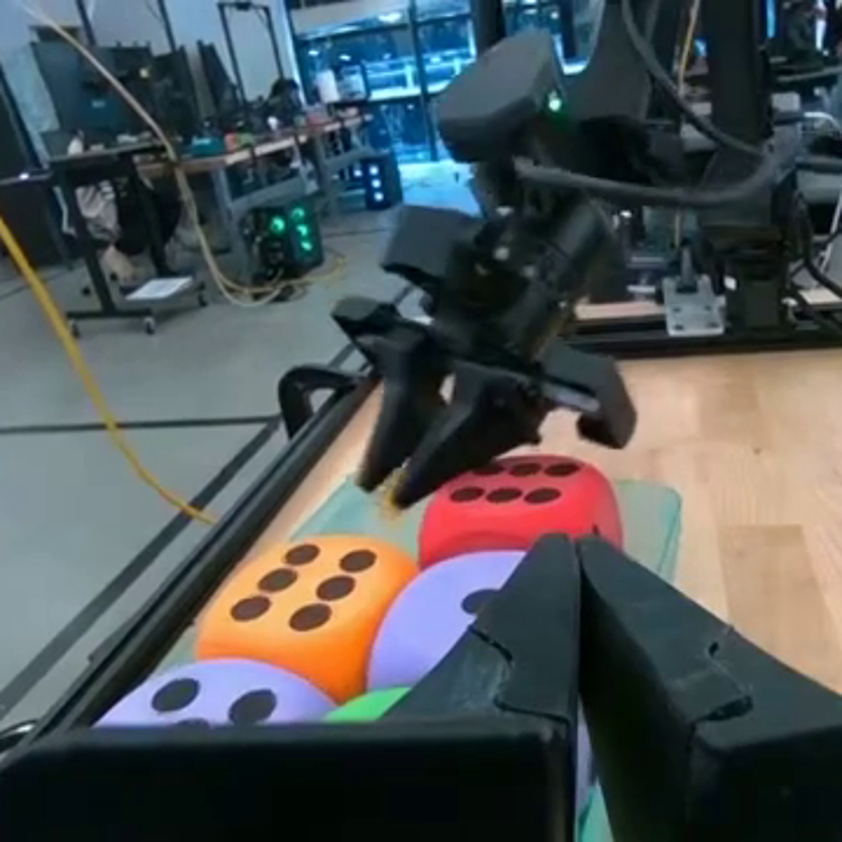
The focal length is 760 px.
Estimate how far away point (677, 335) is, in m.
0.70
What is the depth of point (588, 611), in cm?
8.7
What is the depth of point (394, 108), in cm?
514.2
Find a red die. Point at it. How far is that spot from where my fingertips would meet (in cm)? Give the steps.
Where the fingertips would meet: at (572, 561), depth ≈ 11.0 cm
Red die: at (520, 506), depth ≈ 33.3 cm
Forward = object depth - fingertip depth = 33.3 - 11.0 = 22.3 cm
Right of the fingertips ≈ -0.2 cm
Down from the fingertips ≈ 1.5 cm
Straight-line distance = sqrt(forward^2 + right^2 + down^2) = sqrt(22.3^2 + (-0.2)^2 + 1.5^2) = 22.4 cm
